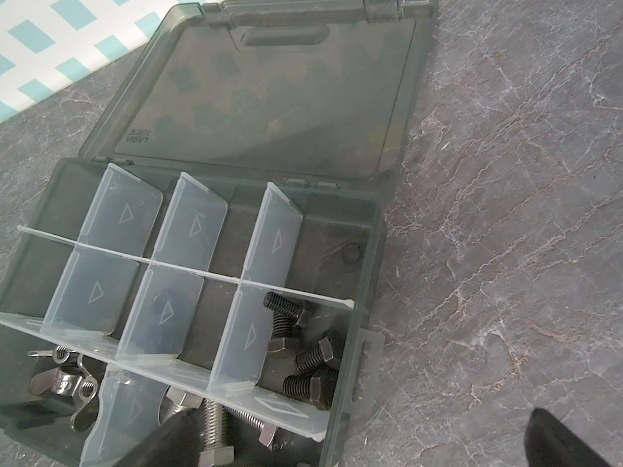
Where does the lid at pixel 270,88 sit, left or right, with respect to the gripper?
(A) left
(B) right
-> (A) left
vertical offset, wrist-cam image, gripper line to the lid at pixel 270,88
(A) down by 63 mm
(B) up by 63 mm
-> (B) up by 63 mm
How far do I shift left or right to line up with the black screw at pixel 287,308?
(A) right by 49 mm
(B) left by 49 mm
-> (B) left by 49 mm
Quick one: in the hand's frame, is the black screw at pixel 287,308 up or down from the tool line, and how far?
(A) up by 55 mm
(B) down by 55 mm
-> (B) down by 55 mm
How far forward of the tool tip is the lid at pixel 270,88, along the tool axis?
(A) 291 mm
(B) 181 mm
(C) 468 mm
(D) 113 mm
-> (A) 291 mm
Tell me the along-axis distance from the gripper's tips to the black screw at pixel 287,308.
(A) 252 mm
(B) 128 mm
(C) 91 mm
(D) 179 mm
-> (B) 128 mm
